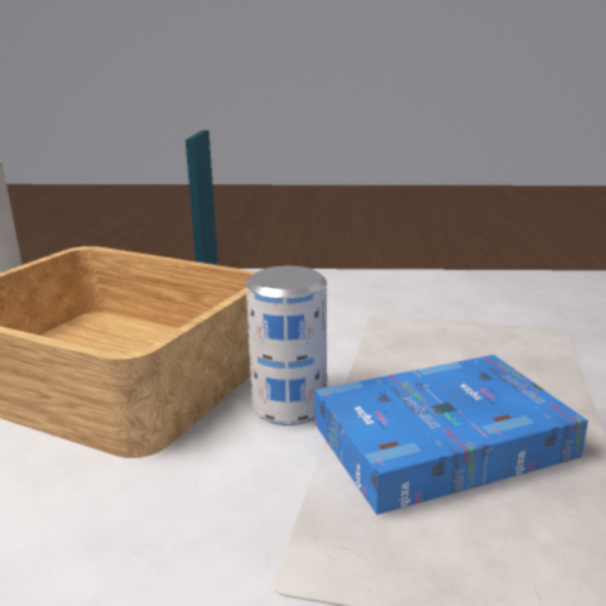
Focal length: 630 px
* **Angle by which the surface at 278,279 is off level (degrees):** 0
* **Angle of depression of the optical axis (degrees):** 22
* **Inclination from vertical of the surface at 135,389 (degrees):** 0
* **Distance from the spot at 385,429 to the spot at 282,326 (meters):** 0.11
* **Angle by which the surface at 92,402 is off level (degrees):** 90
